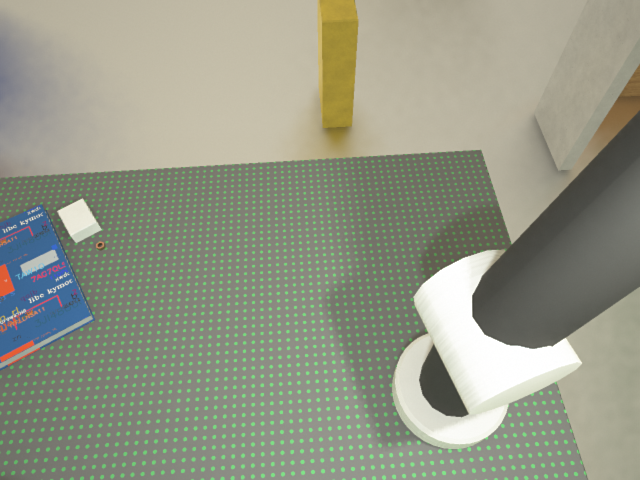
**What's the depth to the block @ x=79, y=220?
Options: 24.4 inches | 50.3 inches**
24.4 inches

**Quick one: depth of the surface at x=499, y=27?
Options: 83.0 inches | 27.1 inches | 47.4 inches | 145.4 inches**
83.0 inches

**Length of the straight line joining the block @ x=79, y=220 and the surface at x=42, y=161?
Options: 103.3 inches | 52.0 inches**
52.0 inches

